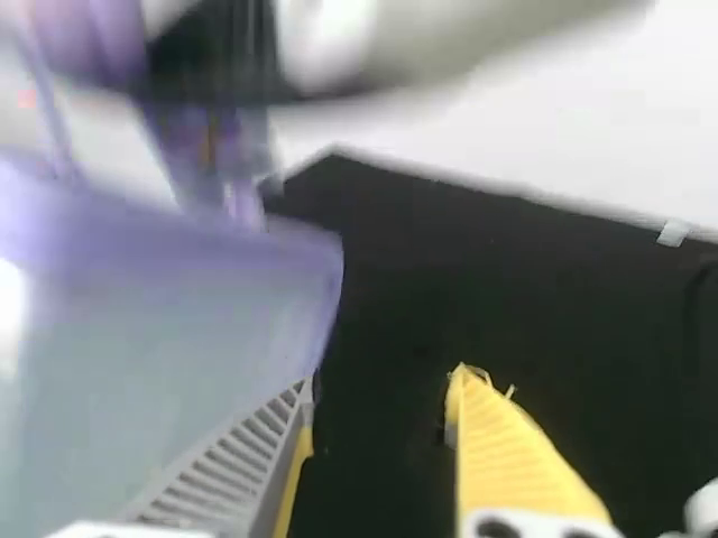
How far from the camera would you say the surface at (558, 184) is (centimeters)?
63.9 centimeters

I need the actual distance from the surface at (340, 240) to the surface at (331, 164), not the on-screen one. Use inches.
8.2 inches

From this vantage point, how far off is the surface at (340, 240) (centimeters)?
52.8 centimeters

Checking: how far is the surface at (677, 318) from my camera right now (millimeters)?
406 millimeters

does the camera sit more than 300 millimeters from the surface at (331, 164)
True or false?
True

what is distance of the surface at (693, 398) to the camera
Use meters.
0.337 meters

